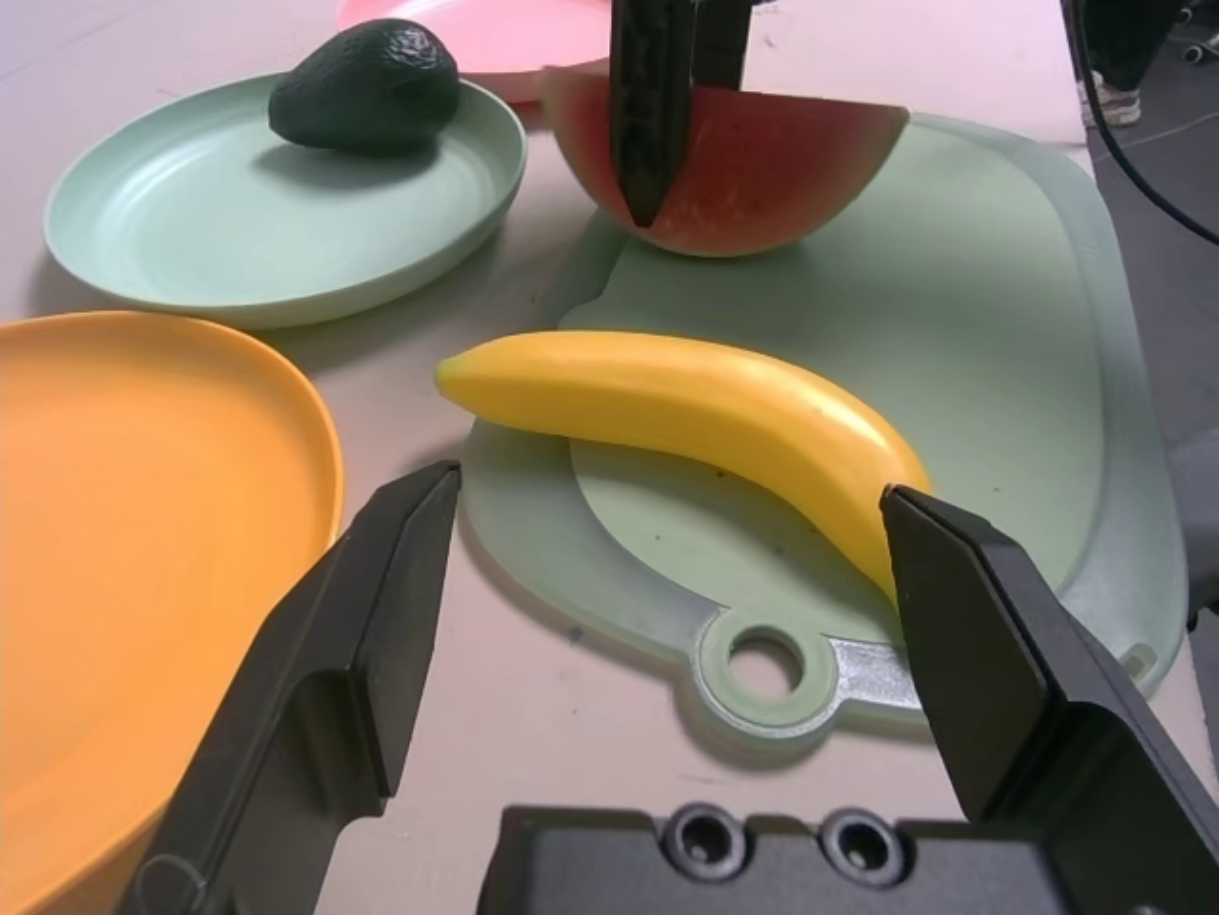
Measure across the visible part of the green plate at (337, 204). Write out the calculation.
Actual span ~ 19.2 cm
Opposite edges: (49, 192), (506, 212)
Span in the image = sqrt((506 - 49)**2 + (212 - 192)**2) = 457 px
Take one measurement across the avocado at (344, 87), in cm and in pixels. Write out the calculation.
Actual span ~ 8.7 cm
Opposite edges: (275, 87), (459, 87)
Span in the image = 459 - 275 = 184 px
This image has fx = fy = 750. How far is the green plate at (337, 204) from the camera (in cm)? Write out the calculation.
Distance from the camera = focal length * actual span / span in the image = 750 * 19.2 / 457 = 31.5 cm
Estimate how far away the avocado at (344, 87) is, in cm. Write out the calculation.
Distance from the camera = focal length * actual span / span in the image = 750 * 8.7 / 184 = 35.5 cm
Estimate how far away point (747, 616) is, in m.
0.201
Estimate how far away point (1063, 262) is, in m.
0.306
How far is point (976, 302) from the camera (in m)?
0.291
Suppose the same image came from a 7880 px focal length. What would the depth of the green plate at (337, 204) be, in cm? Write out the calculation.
Distance from the camera = focal length * actual span / span in the image = 7880 * 19.2 / 457 = 331.1 cm
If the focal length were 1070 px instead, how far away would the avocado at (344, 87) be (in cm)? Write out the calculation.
Distance from the camera = focal length * actual span / span in the image = 1070 * 8.7 / 184 = 50.6 cm
